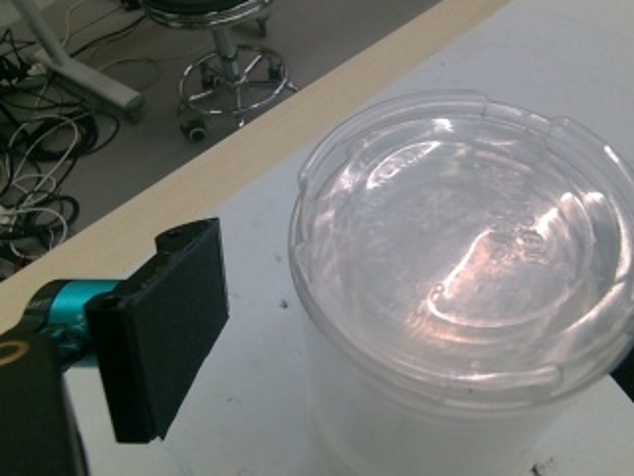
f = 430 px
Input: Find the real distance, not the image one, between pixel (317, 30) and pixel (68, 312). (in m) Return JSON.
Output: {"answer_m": 1.71}
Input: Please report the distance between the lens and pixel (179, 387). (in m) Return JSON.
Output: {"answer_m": 0.08}
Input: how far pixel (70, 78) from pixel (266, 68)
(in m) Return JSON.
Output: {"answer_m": 0.65}
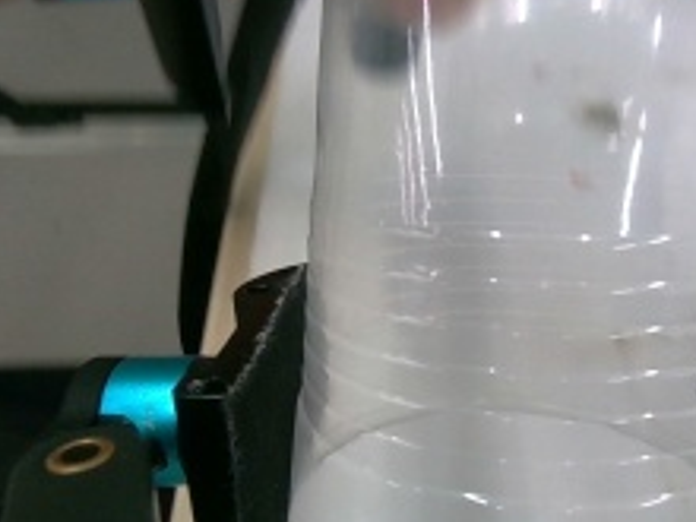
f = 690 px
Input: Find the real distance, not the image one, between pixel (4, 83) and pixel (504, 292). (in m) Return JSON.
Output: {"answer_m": 1.80}
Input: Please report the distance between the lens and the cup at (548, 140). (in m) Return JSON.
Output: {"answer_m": 0.08}
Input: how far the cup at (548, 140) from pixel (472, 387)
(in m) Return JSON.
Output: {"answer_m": 0.03}
